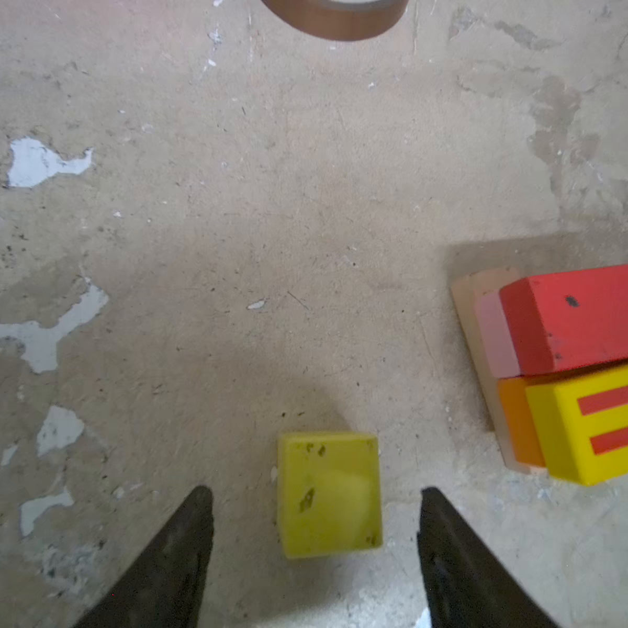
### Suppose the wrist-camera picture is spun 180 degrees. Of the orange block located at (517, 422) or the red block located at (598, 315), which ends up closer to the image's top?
the orange block

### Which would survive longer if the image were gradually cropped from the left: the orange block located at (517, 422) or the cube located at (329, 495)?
the orange block

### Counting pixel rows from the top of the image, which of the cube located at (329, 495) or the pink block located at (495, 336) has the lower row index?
the pink block

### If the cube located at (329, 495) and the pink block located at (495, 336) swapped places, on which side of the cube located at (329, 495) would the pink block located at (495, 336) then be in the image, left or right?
left

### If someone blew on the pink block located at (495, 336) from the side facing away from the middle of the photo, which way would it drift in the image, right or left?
left

